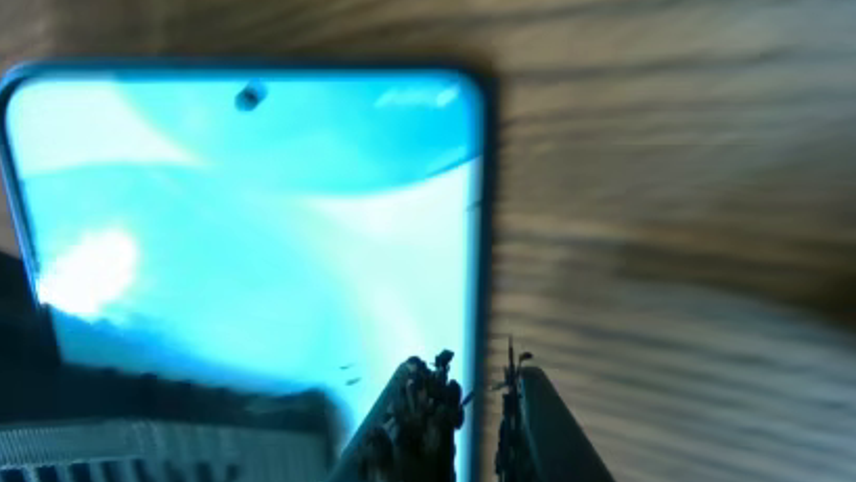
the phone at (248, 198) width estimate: 76 mm.
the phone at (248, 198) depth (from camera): 107 mm.
